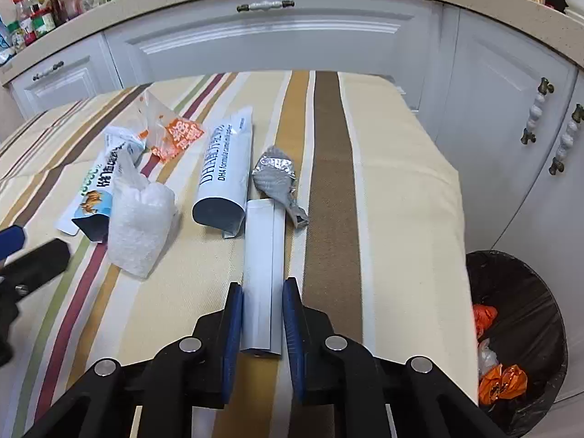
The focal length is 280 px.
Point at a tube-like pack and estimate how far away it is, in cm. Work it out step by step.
Location: (223, 175)
Edges: (201, 169), (250, 174)
Size in the image = sqrt((250 - 201)^2 + (174 - 169)^2) = 49 px
True size: about 3.0 cm
Depth = focal length * true size / size in the image = 280 * 3.0 / 49 = 17.1 cm
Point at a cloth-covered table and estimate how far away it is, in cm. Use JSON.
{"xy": [395, 170], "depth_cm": 18.6}
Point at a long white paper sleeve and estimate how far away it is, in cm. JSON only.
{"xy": [262, 262], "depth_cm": 13.5}
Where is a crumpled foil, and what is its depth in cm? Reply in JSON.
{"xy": [276, 179], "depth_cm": 16.2}
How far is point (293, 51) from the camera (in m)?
0.54
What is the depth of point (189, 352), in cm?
7.3
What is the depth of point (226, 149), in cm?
18.0
